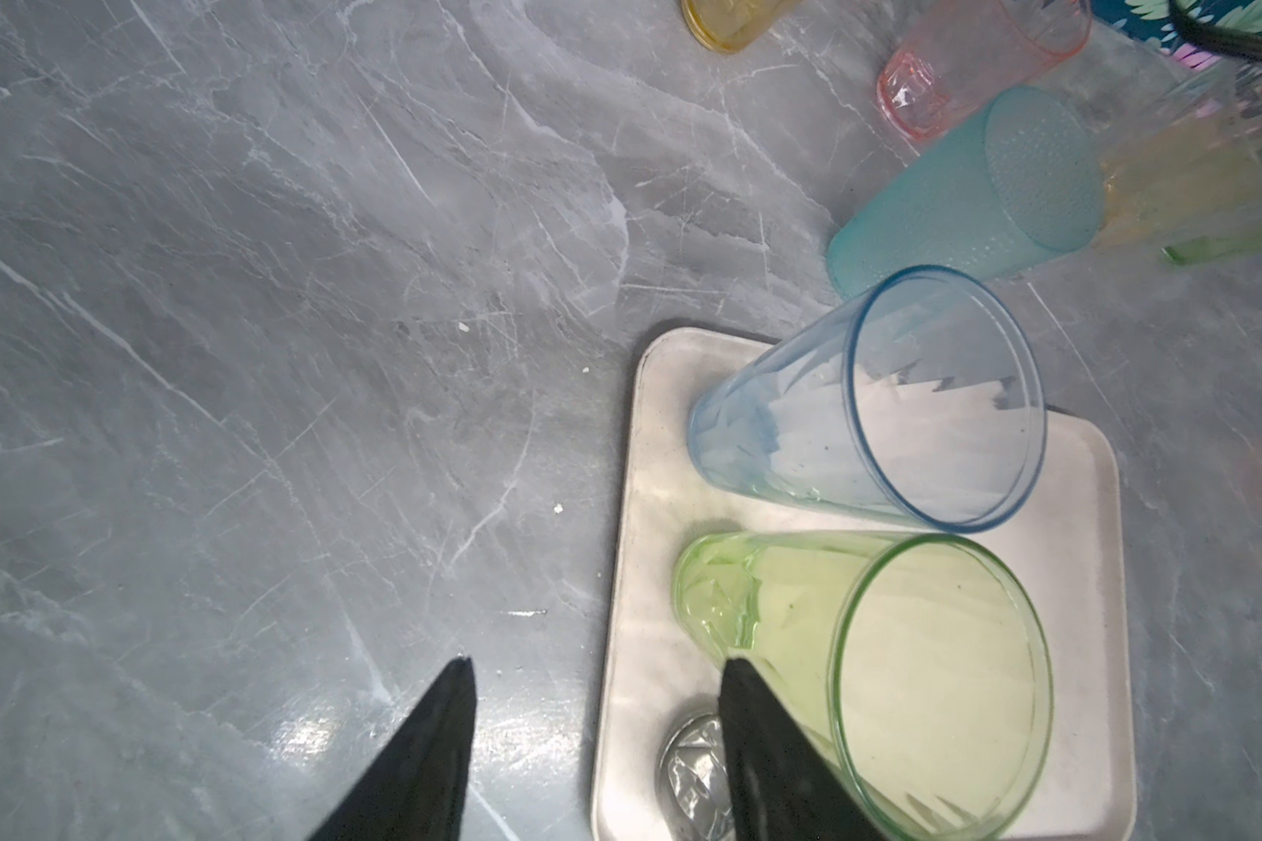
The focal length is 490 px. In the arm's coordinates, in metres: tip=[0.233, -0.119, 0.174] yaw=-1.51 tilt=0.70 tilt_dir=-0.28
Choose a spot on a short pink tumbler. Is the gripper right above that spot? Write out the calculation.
Short pink tumbler: at (1005, 21)
Spot straight below the gripper: (509, 580)
Gap right in the image ≈ 0.261 m
Gap up in the image ≈ 0.288 m
Image right, in the arm's axes = (cos(yaw), sin(yaw)) = (cos(-1.51), sin(-1.51)) = (0.061, -0.998)
Image up, in the arm's axes = (-sin(yaw), cos(yaw)) = (0.998, 0.061)
Move = gap right × image right + gap up × image up = 0.261 × (0.061, -0.998) + 0.288 × (0.998, 0.061) = (0.303, -0.243) m
New position = tip + move = (0.233, -0.119) + (0.303, -0.243) = (0.536, -0.362) m
Distance to move = √(0.303² + (-0.243)²) = 0.388 m
Lined up (within 0.02 m)? 0.388 ≥ 0.02, so no
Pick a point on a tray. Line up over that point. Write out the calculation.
Tray: at (1059, 545)
Spot straight below the gripper: (509, 580)
Gap right in the image ≈ 0.394 m
Gap up in the image ≈ 0.008 m
Image right, in the arm's axes = (cos(yaw), sin(yaw)) = (cos(-1.51), sin(-1.51)) = (0.061, -0.998)
Image up, in the arm's axes = (-sin(yaw), cos(yaw)) = (0.998, 0.061)
Move = gap right × image right + gap up × image up = 0.394 × (0.061, -0.998) + 0.008 × (0.998, 0.061) = (0.032, -0.393) m
New position = tip + move = (0.233, -0.119) + (0.032, -0.393) = (0.265, -0.512) m
Distance to move = √(0.032² + (-0.393)²) = 0.394 m
Lined up before moving (within 0.02 m)? 0.394 ≥ 0.02, so no
